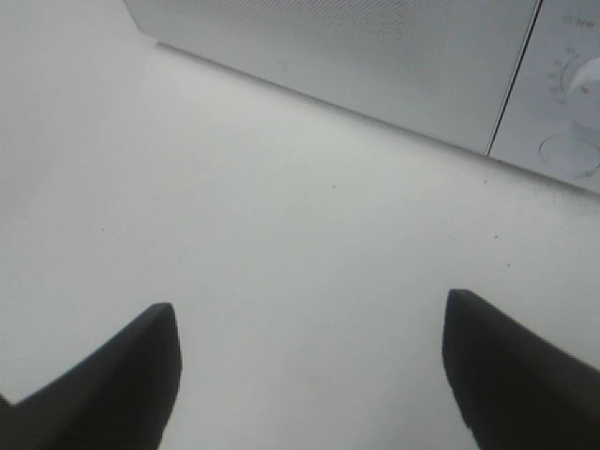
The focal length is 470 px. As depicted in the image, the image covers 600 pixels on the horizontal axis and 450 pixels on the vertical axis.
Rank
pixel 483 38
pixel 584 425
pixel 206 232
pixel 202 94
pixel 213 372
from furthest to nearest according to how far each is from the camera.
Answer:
pixel 202 94 > pixel 206 232 > pixel 213 372 > pixel 483 38 > pixel 584 425

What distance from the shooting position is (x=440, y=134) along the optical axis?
0.341m

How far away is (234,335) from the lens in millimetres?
319

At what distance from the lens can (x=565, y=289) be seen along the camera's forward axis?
11.87 inches

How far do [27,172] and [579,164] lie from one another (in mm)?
433

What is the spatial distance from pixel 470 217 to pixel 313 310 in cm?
13.0

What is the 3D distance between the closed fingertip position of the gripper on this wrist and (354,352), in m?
0.195

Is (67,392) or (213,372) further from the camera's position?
(213,372)

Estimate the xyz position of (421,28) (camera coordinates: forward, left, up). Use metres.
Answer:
(0.276, -0.071, 0.105)

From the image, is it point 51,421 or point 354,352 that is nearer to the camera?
point 51,421

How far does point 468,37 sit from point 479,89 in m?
0.037

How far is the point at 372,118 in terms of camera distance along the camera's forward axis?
0.387 m

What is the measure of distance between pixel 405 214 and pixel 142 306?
203 millimetres

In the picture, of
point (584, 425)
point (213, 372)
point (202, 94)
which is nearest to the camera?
point (584, 425)

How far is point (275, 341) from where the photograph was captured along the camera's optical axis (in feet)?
1.027

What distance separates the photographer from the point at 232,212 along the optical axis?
1.212 ft

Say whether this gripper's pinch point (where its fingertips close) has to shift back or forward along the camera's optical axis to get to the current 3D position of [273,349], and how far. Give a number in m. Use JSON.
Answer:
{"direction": "forward", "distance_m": 0.191}

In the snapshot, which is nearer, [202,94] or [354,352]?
[354,352]

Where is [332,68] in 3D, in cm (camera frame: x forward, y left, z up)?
(34.7, -2.4, 10.2)

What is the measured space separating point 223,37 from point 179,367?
12.88 inches

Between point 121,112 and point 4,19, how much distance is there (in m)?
0.229

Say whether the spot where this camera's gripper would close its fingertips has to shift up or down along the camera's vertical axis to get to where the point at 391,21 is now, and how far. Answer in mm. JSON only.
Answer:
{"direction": "up", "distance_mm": 143}

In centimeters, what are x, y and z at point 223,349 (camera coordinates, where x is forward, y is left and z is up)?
(31.5, 5.1, -9.5)

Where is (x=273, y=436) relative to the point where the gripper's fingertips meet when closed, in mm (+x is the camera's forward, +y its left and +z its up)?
(166, 17, -107)

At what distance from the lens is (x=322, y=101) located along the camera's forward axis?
0.405m

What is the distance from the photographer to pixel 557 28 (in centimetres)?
23.2

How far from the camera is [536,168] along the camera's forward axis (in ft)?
1.049
